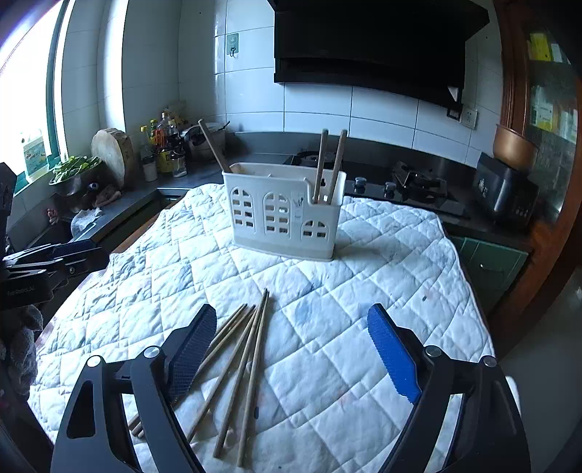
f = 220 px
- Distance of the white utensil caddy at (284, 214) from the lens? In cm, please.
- Maybe 35 centimeters.
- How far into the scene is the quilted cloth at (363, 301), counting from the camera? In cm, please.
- About 31 centimeters from the camera.
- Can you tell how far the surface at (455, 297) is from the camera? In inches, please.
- Estimated at 12 inches.
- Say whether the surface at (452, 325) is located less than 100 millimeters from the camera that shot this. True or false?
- false
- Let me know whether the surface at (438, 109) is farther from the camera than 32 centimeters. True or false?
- true
